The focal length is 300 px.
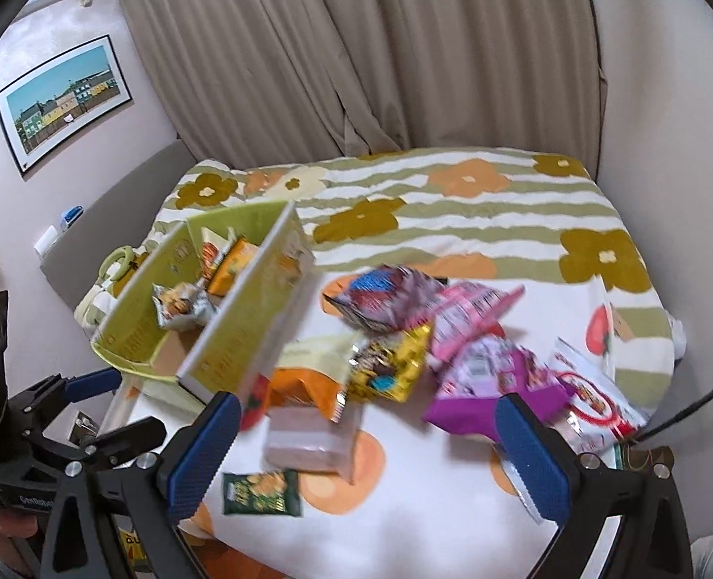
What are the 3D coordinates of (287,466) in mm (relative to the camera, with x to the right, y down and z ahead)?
(-72, 179, 264)

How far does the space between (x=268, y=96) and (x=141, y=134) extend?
0.72 meters

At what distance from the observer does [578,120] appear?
0.88 metres

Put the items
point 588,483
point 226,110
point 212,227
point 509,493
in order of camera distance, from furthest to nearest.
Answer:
1. point 226,110
2. point 212,227
3. point 509,493
4. point 588,483

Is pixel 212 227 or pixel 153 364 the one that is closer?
pixel 153 364

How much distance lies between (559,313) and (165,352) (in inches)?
23.01

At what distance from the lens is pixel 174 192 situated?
120.0cm

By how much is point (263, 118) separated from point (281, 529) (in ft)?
5.27

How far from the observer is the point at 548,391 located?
0.574 ft

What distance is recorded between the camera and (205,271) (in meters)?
0.45

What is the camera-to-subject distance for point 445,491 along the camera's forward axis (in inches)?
8.57

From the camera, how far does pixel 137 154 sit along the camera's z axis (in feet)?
3.73

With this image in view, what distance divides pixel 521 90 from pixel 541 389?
132.0 cm

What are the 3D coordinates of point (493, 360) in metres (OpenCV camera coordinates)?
(0.108, 0.054, 0.215)

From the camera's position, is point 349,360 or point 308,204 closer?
point 349,360

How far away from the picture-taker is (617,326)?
415 millimetres

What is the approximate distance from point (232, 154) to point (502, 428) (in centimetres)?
173.5

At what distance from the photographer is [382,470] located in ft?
0.81

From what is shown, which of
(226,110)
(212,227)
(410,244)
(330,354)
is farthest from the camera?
(226,110)

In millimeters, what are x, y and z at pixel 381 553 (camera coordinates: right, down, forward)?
(20, 231, 189)

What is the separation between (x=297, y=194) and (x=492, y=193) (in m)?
0.70

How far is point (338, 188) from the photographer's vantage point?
109.0 cm

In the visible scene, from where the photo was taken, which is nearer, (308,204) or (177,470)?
(177,470)
